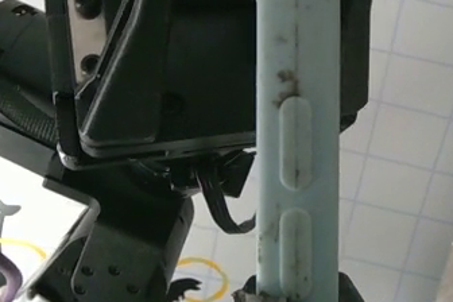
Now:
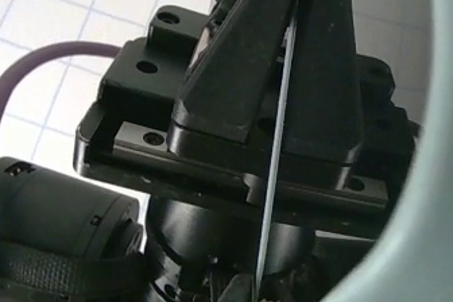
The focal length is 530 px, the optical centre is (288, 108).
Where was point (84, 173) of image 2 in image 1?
moved
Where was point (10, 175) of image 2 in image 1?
moved
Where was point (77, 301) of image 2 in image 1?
moved
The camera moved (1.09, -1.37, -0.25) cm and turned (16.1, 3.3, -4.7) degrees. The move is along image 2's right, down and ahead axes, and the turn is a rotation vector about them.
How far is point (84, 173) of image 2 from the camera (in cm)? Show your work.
Same point in image 1: it moved, so can't triangulate
Depth ≈ 14.4 cm
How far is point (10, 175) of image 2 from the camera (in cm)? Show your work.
Same point in image 1: it moved, so can't triangulate
Depth ≈ 20.2 cm
